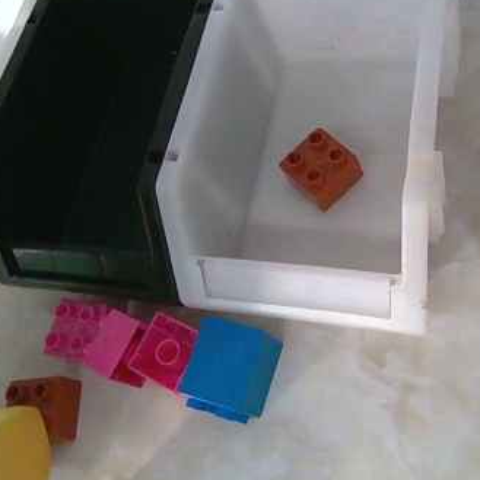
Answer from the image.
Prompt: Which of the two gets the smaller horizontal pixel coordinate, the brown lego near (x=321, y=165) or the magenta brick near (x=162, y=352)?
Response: The magenta brick.

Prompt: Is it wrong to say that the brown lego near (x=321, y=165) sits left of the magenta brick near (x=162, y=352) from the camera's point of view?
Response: Yes.

